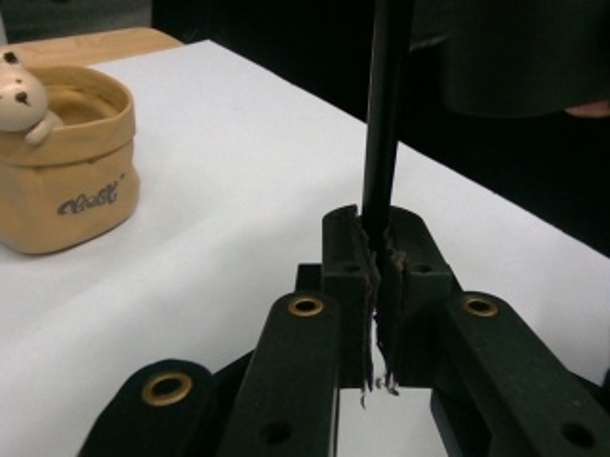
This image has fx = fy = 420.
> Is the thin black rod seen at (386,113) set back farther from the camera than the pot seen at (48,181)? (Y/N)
N
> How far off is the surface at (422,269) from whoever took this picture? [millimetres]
Depth: 82 millimetres.
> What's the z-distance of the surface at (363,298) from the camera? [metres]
I'd say 0.080 metres.
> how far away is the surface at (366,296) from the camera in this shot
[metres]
Somewhere near 0.080 metres.
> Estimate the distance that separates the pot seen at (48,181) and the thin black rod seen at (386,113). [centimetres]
~18.9 centimetres
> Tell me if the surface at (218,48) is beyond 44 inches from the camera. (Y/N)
N
